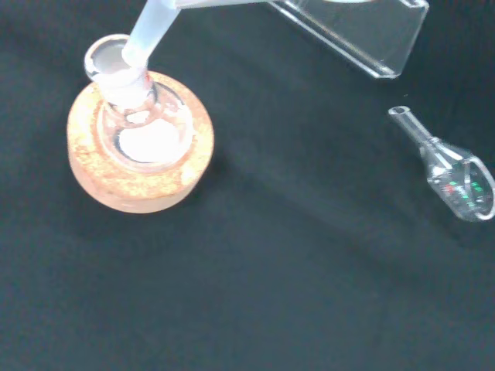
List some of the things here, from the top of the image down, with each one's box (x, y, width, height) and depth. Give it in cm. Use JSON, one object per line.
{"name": "clear plastic tray", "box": [270, 0, 159, 79], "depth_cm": 39.3}
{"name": "cork ring stand", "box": [67, 72, 147, 141], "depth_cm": 24.6}
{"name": "clear pear-shaped flask", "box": [388, 106, 107, 116], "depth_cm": 35.1}

